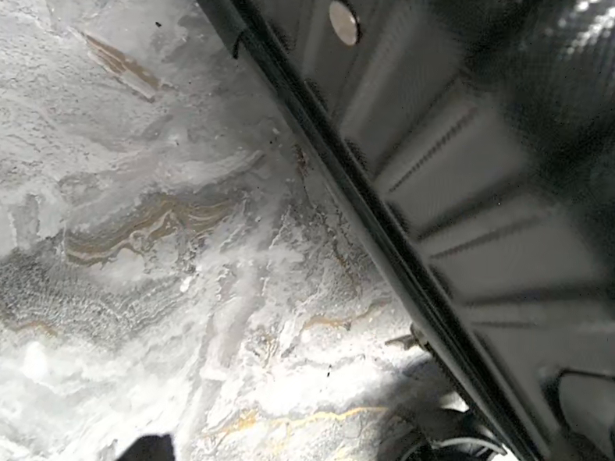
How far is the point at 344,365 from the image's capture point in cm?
26.6

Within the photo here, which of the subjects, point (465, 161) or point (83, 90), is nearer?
point (465, 161)

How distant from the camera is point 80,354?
0.264 metres

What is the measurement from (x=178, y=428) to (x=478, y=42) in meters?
0.233

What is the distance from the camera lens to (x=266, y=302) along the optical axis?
268 millimetres

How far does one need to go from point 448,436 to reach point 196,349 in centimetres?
12.4

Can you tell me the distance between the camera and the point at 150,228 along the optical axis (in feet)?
0.892

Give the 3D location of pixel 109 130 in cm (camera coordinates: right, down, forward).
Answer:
(-9.8, -4.9, 27.7)

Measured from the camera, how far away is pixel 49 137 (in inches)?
10.88

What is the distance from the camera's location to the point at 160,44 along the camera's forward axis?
0.283 metres

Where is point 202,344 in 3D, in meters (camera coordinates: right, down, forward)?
(-0.048, 0.050, 0.266)

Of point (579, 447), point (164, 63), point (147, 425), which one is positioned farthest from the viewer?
point (164, 63)

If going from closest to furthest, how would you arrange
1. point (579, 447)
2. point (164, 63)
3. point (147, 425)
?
point (579, 447), point (147, 425), point (164, 63)

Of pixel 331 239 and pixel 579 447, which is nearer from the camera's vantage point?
pixel 579 447

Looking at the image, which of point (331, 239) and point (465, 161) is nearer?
point (465, 161)

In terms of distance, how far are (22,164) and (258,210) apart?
116mm

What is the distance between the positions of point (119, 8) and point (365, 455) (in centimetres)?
25.0

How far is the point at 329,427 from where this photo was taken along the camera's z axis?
0.262 metres

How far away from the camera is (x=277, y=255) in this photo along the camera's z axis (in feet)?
0.890

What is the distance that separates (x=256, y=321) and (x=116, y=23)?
16.4 cm

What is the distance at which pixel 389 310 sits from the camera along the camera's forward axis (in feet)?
0.883

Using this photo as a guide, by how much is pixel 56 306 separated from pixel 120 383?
0.045m

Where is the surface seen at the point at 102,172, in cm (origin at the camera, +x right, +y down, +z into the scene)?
(-10.0, -2.9, 27.5)
